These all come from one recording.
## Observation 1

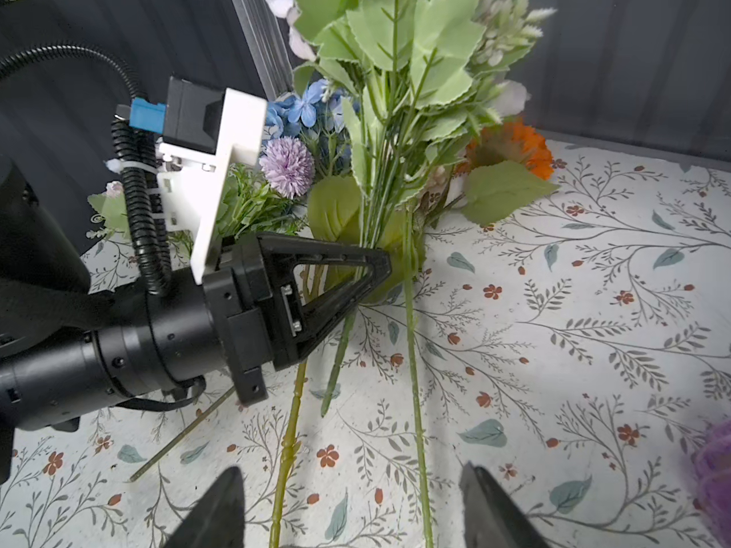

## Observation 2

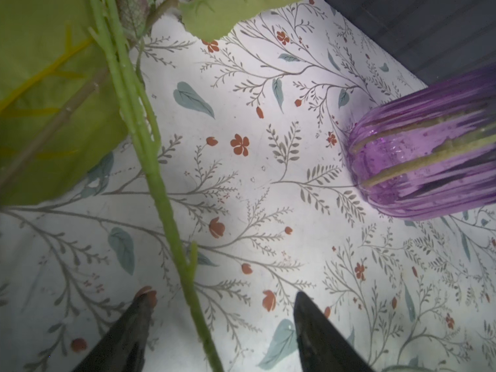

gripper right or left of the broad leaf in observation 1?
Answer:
left
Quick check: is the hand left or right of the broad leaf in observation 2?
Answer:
right
